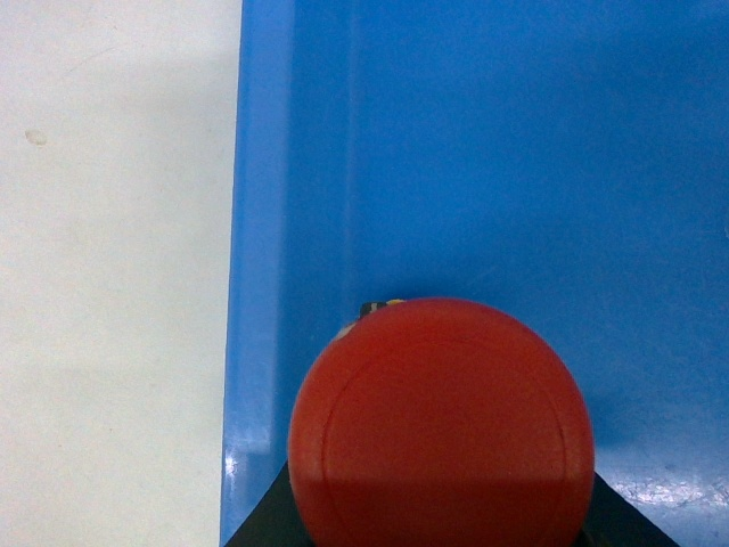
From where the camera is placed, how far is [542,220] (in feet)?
0.417

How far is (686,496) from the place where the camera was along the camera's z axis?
0.384ft

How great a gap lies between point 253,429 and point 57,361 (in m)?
0.088

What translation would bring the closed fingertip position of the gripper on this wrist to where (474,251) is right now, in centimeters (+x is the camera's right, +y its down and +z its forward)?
(1.9, -3.1, 2.8)

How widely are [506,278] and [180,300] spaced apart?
98 millimetres

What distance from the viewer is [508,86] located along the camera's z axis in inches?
5.18

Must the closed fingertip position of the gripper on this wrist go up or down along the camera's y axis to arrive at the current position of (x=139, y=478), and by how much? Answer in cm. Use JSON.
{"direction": "down", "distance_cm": 3.7}

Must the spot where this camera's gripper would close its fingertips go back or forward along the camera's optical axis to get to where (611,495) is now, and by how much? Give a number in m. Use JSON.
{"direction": "back", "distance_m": 0.034}

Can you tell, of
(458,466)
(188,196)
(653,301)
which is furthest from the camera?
(188,196)

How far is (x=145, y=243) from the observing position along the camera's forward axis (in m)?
0.145

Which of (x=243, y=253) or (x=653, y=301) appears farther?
(x=653, y=301)

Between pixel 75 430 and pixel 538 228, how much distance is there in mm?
152

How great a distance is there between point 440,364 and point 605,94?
0.109 meters

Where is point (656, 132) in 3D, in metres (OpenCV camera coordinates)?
(0.079, -0.042, 0.127)

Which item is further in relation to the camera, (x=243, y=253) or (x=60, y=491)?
(x=60, y=491)

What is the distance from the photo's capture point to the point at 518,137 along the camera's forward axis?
0.427 feet

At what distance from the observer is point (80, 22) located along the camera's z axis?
153 mm

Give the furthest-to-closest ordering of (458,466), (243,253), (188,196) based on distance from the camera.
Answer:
(188,196)
(243,253)
(458,466)

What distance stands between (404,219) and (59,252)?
11.2 cm

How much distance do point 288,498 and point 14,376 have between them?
0.130 metres

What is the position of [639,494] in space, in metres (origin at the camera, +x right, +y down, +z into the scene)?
(0.069, 0.055, 0.118)

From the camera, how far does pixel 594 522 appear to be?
0.201ft

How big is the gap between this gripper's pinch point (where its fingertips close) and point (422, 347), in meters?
0.040

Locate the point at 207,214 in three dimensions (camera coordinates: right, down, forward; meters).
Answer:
(-0.052, -0.021, 0.143)

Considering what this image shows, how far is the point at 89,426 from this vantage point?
0.142m

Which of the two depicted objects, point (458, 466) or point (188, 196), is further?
point (188, 196)

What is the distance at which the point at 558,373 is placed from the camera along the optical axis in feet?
0.205
